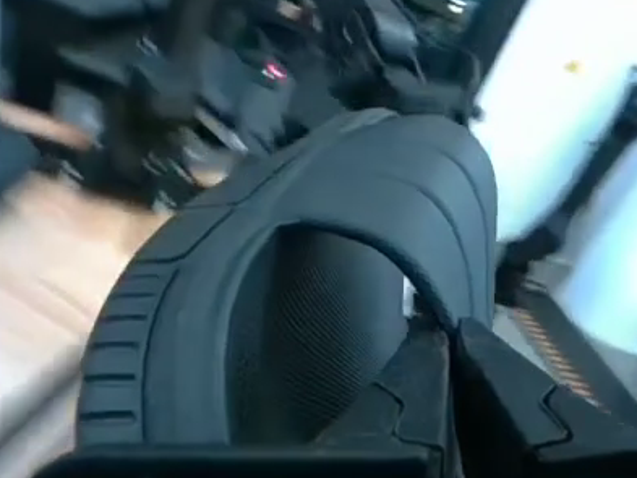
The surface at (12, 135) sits 350 millimeters from the camera.
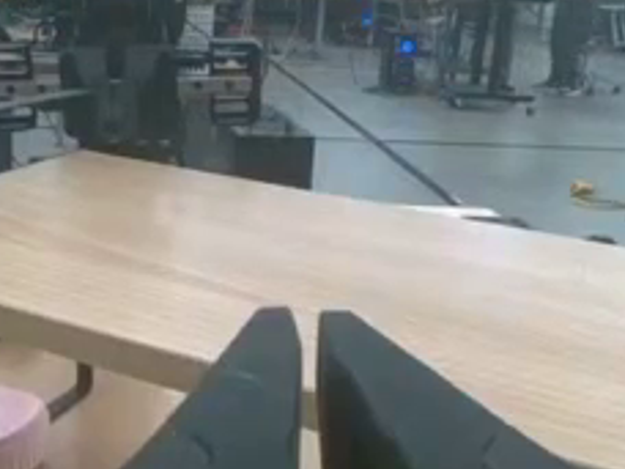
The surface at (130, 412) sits 512 millimeters from the camera.
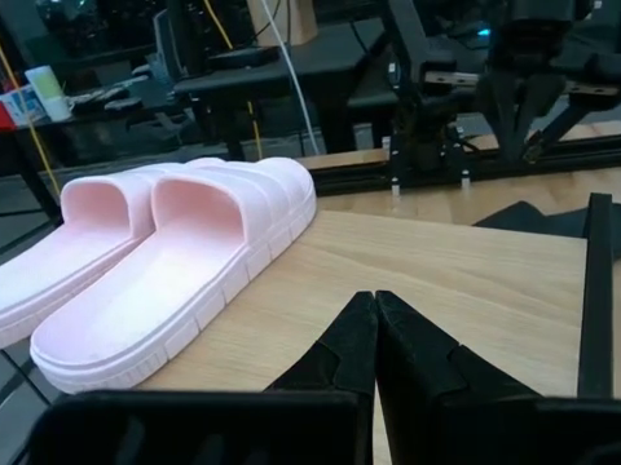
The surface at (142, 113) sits 1998 millimeters from the camera.
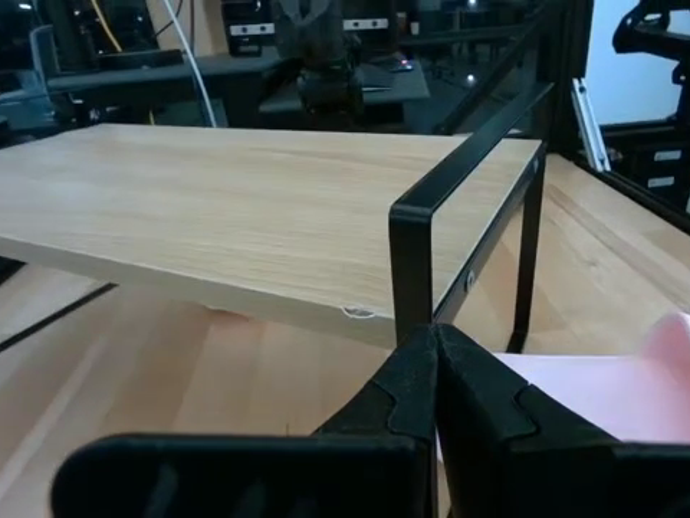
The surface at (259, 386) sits 330 millimeters from the camera.
